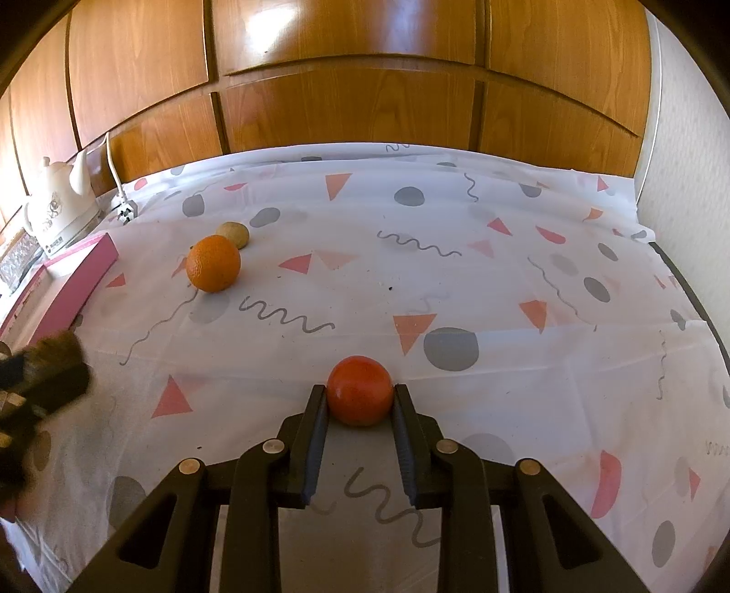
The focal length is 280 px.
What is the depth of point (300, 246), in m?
0.210
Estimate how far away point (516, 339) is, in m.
0.143
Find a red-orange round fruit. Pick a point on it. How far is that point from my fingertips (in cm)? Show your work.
Where the fingertips would meet: pixel (360, 395), depth: about 12.9 cm
Red-orange round fruit: pixel (361, 390), depth: about 10.7 cm
Forward = object depth - fingertip depth = 10.7 - 12.9 = -2.2 cm
Right of the fingertips: about 0.0 cm
Down from the fingertips: about -0.8 cm
Distance = sqrt(forward^2 + right^2 + down^2) = sqrt((-2.2)^2 + 0.0^2 + (-0.8)^2) = 2.3 cm
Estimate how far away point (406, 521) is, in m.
0.085
